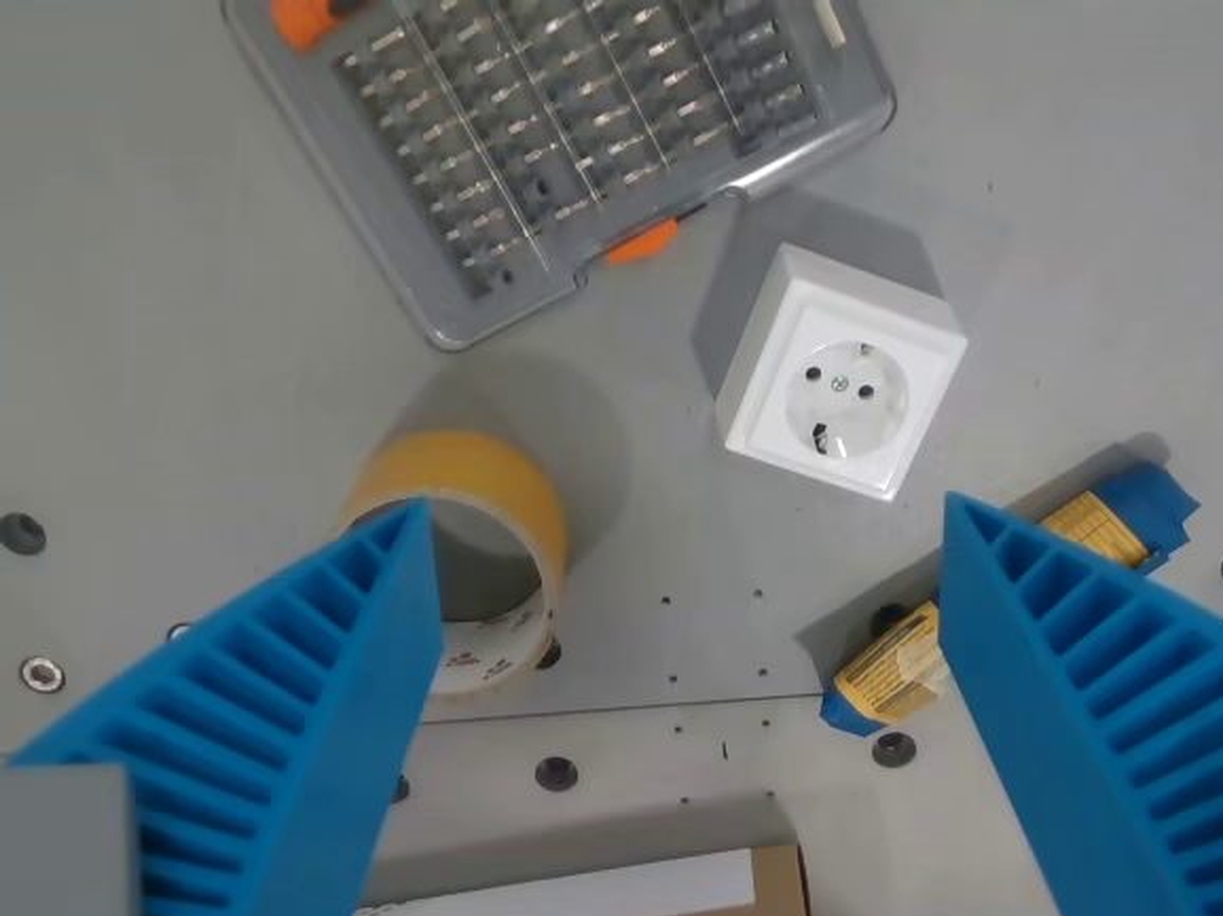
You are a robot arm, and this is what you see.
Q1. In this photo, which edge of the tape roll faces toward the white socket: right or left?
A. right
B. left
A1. A

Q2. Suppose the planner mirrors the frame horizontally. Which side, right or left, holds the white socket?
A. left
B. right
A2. A

